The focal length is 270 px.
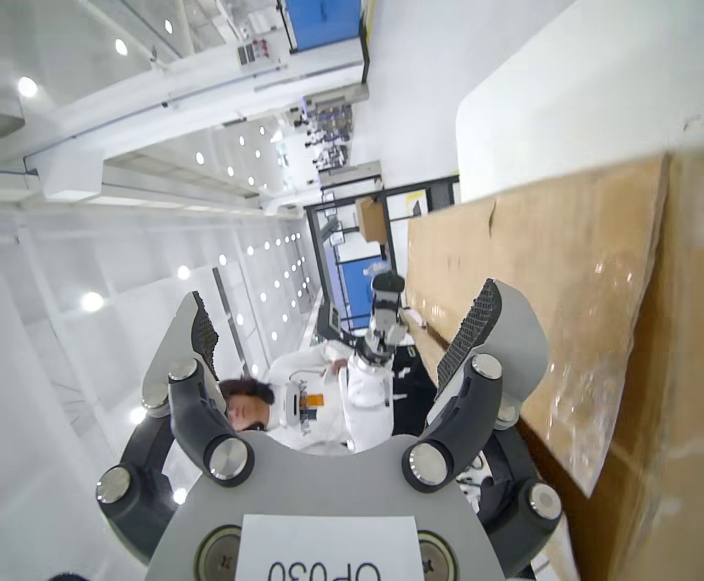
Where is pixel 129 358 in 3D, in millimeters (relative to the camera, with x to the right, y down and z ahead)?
(-3101, 1168, 3832)

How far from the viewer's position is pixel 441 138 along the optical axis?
196.4 centimetres

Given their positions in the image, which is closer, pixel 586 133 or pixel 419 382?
pixel 586 133

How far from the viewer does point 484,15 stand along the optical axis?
3.716 ft

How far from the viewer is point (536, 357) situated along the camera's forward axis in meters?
0.076

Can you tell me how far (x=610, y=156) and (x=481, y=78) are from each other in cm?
156.7

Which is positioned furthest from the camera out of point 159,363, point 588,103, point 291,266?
point 291,266

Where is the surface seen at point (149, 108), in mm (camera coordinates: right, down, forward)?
(-2309, -2119, 3092)

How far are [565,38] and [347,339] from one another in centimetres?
48.0

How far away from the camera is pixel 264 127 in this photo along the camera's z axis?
19.489 feet

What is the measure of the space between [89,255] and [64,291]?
594mm

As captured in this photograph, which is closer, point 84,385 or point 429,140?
point 429,140

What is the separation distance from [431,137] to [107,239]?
4.447 m

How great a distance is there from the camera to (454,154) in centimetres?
181.6

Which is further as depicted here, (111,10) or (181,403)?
(111,10)

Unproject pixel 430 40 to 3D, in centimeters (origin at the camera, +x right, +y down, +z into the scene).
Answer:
(67.2, -170.4, 173.7)

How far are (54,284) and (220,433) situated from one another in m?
4.553

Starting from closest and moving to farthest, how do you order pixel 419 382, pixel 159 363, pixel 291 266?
pixel 159 363 < pixel 419 382 < pixel 291 266

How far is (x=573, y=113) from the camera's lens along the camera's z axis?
23.0cm

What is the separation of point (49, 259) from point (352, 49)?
4808 millimetres

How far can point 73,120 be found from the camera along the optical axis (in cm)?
290.7

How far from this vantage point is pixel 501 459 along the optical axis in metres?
0.072

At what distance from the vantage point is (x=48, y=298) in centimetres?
296.9
